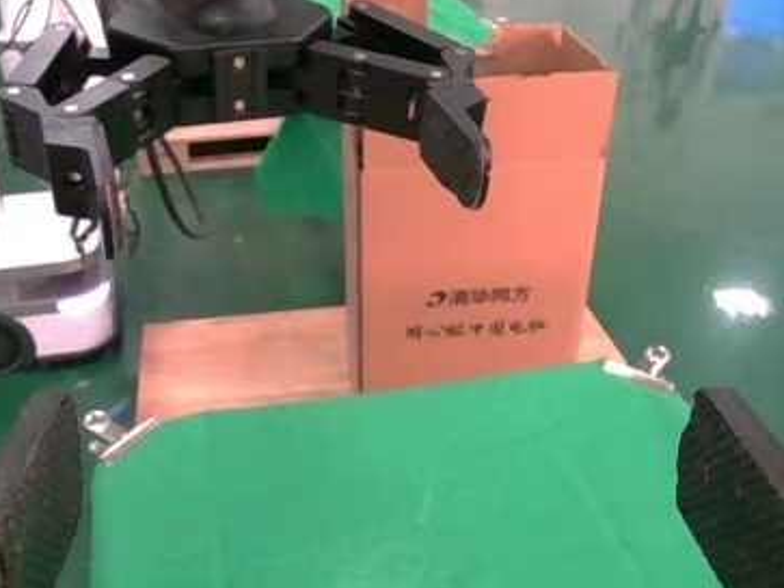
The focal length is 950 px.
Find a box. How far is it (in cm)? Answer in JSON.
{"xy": [463, 277], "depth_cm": 160.2}
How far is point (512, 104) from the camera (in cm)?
142.2
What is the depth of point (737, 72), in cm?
393.2
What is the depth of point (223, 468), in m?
0.888
